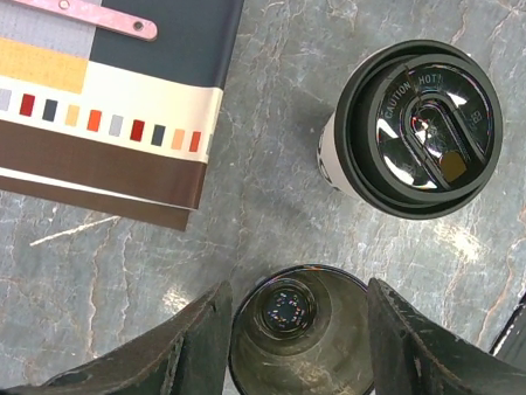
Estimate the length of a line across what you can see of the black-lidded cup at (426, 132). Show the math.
Real span ≈ 8.2 cm
Edges: (343, 91), (493, 166)
Span in pixels = √((493 - 343)² + (166 - 91)²) = 168 px
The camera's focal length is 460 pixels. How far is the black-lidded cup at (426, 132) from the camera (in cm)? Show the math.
Depth = focal length · real span / span in pixels = 460 · 8.2 / 168 = 22.5 cm
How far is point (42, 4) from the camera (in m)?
0.287
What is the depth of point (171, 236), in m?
0.320
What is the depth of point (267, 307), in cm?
32.5
